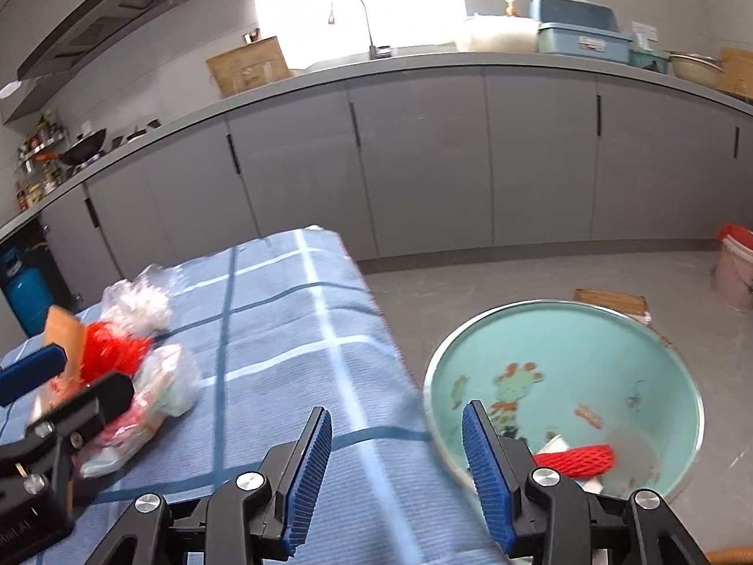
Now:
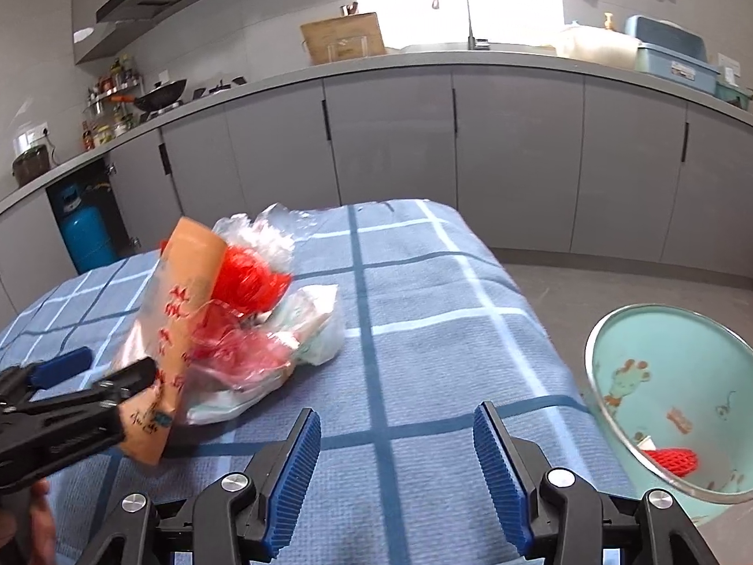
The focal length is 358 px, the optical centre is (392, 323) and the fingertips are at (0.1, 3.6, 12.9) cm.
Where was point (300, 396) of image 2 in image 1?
[166, 445]
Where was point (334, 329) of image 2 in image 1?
[186, 382]
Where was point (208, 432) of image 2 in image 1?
[102, 483]
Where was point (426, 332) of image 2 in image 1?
[269, 373]
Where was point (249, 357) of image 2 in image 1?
[118, 417]
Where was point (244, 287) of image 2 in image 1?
[104, 358]
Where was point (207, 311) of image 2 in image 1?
[79, 384]
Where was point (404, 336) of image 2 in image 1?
[250, 379]
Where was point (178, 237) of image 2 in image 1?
[49, 325]
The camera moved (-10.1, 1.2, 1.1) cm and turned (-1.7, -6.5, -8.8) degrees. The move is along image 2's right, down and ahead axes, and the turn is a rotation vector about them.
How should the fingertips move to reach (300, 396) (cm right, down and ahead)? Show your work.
In image 1: (166, 445)
Lens distortion: too large to triangulate
Estimated depth: about 24.4 cm
Right of the camera: about -6.5 cm
Down from the camera: about 5.2 cm
From the fingertips = (right, down, depth) - fingertips = (-6.5, 5.2, 24.4) - (0.1, 3.6, 12.9) = (-6.6, 1.6, 11.5) cm
Between the fingers? no
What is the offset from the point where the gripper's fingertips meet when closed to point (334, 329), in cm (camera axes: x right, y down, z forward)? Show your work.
In image 1: (186, 382)
Lens distortion: too large to triangulate
Estimated depth: about 26.2 cm
Right of the camera = (x - centre x) * depth / focal length = (334 - 392) * 26.2 / 358 = -4.2 cm
Down from the camera = (y - centre y) * depth / focal length = (329 - 323) * 26.2 / 358 = 0.4 cm
From the fingertips = (right, down, depth) - fingertips = (-4.2, 0.4, 26.2) - (0.1, 3.6, 12.9) = (-4.3, -3.2, 13.3) cm
Between the fingers? no
